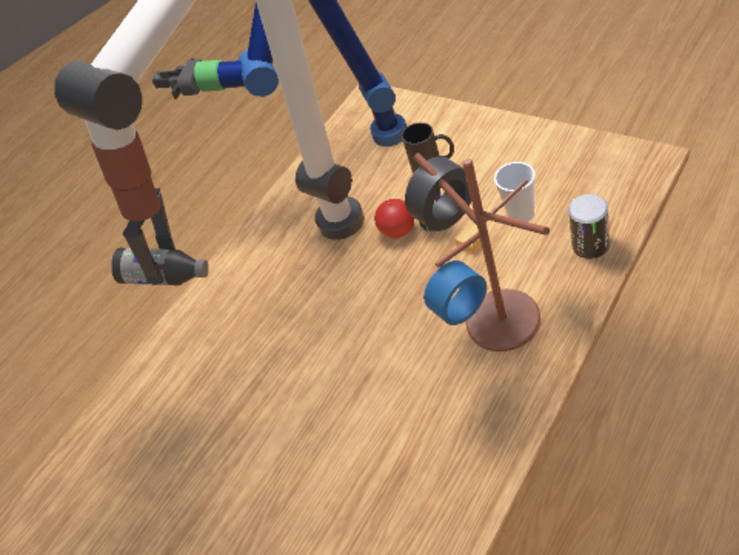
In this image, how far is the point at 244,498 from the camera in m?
1.42

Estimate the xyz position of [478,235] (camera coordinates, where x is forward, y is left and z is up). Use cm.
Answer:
(131.9, -17.6, 6.9)

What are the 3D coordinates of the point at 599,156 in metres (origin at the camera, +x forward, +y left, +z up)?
(1.717, -0.491, 0.260)

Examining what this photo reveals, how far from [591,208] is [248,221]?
775 mm

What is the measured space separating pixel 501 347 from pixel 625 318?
3.761 feet

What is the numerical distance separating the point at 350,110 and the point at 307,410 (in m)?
0.84

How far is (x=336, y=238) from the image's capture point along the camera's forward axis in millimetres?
1749

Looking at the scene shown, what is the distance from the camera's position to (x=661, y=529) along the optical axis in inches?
79.84

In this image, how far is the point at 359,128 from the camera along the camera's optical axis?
1.97m

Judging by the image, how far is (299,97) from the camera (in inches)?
60.22

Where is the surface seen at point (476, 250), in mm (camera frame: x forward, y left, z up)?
(1637, -215, 55)

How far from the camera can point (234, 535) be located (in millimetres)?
1381

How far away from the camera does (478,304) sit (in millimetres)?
1337

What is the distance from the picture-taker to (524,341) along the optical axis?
4.779 feet

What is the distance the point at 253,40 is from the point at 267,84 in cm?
8.0

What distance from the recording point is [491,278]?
55.29 inches

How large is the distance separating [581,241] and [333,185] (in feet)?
1.64
